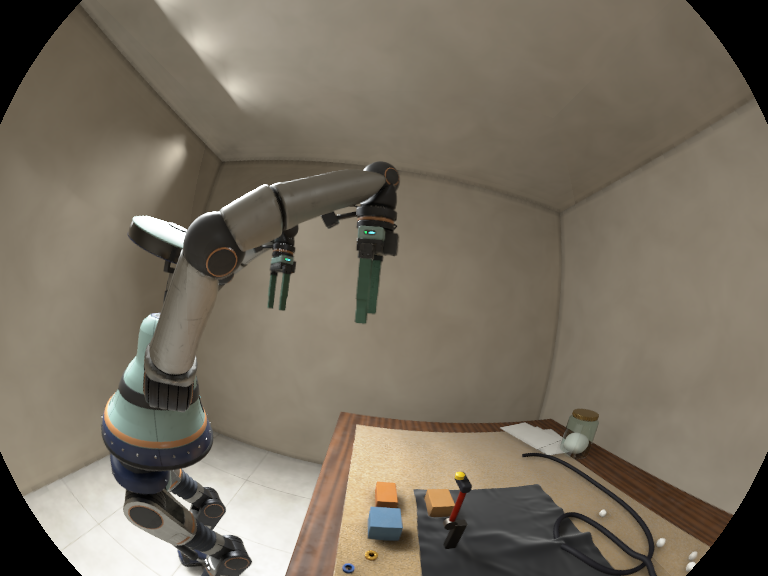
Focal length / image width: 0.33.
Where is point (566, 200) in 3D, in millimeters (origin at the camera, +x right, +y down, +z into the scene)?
(1559, -747, 1663)

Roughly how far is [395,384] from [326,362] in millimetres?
522

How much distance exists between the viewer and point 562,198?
5.437 feet

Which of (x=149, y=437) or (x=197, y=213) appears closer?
(x=149, y=437)

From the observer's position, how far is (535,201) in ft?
6.077

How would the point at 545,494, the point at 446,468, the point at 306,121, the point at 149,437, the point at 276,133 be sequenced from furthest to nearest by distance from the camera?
the point at 276,133 → the point at 306,121 → the point at 446,468 → the point at 545,494 → the point at 149,437

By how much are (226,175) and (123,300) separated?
1.398m

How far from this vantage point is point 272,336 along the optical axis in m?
1.723

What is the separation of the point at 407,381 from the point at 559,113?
6.436 feet

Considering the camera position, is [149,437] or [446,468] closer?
[149,437]

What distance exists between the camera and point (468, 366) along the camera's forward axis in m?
1.752

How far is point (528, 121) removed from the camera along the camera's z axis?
1.015 metres

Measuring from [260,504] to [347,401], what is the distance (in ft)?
3.246

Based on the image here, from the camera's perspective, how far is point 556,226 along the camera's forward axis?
1.882m

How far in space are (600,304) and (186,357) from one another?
2.114 metres

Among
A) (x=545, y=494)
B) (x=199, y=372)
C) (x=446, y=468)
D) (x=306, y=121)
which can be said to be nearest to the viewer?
(x=545, y=494)

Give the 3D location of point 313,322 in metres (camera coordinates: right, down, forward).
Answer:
(-0.505, 0.247, 1.743)

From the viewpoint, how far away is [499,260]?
183.0 cm

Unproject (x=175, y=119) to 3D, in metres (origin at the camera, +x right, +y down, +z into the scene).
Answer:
(-1.513, -1.223, 1.075)

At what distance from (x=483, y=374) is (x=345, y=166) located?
196.8 centimetres

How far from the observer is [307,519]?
0.443 m

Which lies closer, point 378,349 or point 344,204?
point 344,204

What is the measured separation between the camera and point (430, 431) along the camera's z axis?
3.746 feet
